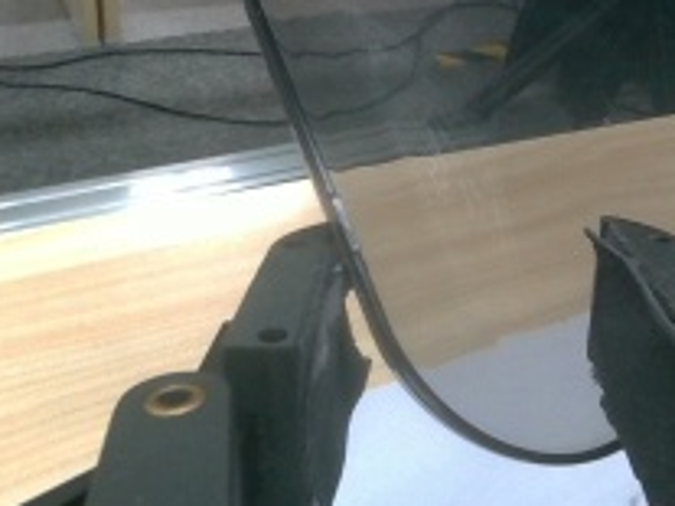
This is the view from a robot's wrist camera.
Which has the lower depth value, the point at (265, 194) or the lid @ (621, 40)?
The lid @ (621, 40), I think.

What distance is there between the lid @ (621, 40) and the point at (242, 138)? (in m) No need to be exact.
My estimate is 1.13m.

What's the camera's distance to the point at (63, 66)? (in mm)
Close to 1294mm.

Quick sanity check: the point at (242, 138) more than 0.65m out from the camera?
Yes

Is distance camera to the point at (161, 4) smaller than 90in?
Yes

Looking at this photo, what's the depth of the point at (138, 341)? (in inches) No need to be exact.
I'd say 9in.

